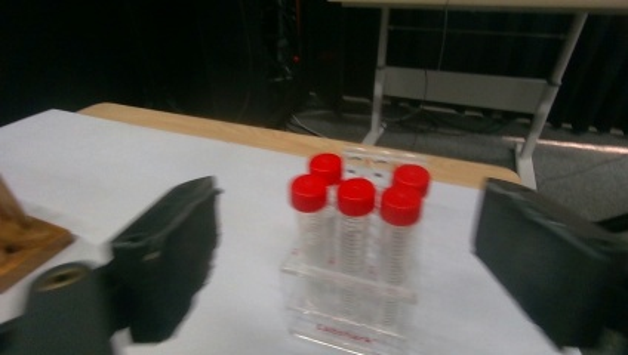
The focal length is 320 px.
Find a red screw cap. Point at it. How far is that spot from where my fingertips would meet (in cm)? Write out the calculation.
Where the fingertips would meet: at (338, 195), depth ≈ 11.2 cm
Red screw cap: at (402, 201), depth ≈ 15.6 cm
Forward = object depth − fingertip depth = 15.6 − 11.2 = 4.4 cm
Right of the fingertips ≈ 3.4 cm
Down from the fingertips ≈ 0.6 cm
Straight-line distance = √(forward² + right² + down²) = √(4.4² + 3.4² + 0.6²) = 5.6 cm
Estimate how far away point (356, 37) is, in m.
2.04
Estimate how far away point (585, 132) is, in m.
1.81
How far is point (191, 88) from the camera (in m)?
1.61
